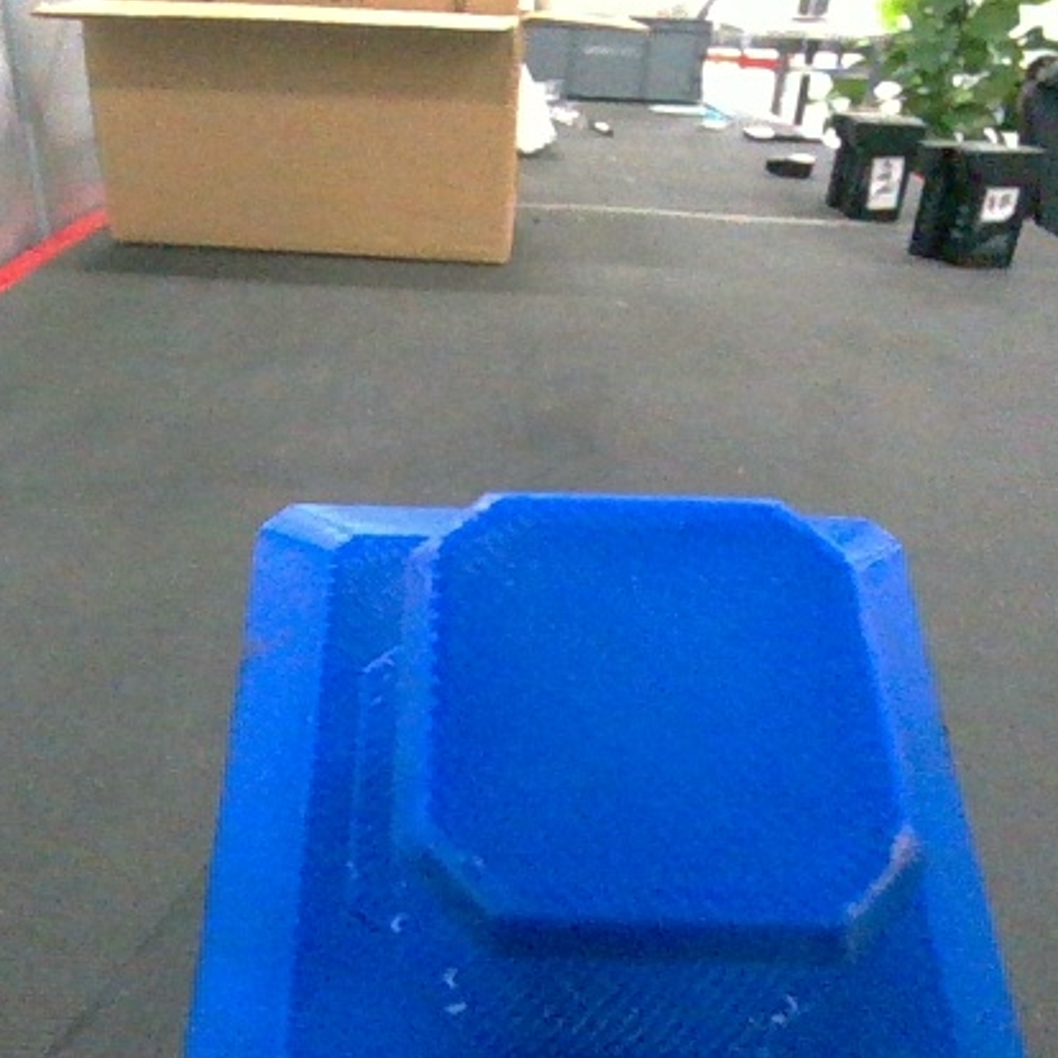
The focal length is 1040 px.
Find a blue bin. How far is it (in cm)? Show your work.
Pixel: (701, 739)
Endpoints: (218, 840), (969, 840)
Apparent size = 969 - 218 = 751 px
Real size ≈ 4.9 cm
Depth = focal length * real size / apparent size = 1040 * 4.9 / 751 = 6.8 cm
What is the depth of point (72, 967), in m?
0.345
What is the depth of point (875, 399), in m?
0.849
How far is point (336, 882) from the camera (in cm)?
6.3
